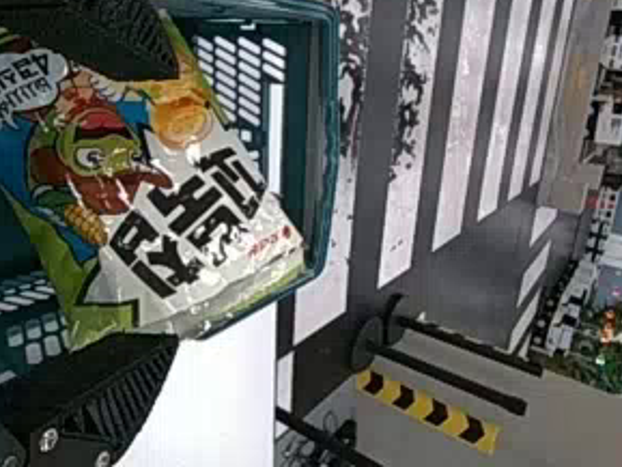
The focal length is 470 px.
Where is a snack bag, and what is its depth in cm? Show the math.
Position in the image: (166, 237)
Opposite edges: (16, 211), (218, 109)
Span in the image = sqrt((218 - 16)**2 + (211 - 109)**2) = 226 px
Physical span ~ 13.3 cm
Distance = focal length * physical span / span in the image = 470 * 13.3 / 226 = 27.7 cm
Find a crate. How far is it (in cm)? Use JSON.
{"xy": [261, 31], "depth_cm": 34.7}
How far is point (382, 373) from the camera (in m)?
2.638
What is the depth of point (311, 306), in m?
2.082
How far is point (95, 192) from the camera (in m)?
0.245
